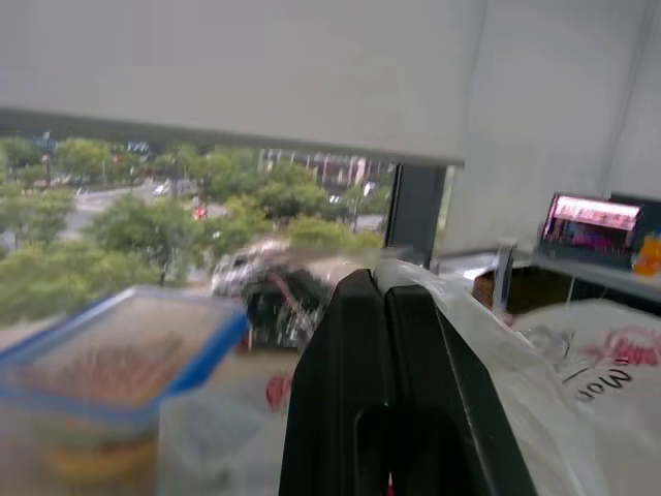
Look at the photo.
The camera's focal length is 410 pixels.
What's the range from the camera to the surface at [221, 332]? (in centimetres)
36.6
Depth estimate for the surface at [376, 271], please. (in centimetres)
10.0
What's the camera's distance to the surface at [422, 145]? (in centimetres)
98.2
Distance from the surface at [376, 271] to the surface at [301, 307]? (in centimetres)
38.8
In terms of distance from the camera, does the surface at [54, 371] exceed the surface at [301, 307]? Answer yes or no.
No.
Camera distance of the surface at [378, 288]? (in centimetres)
8.9
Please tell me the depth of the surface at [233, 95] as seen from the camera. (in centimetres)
69.0
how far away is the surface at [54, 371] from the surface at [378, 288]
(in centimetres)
28.6
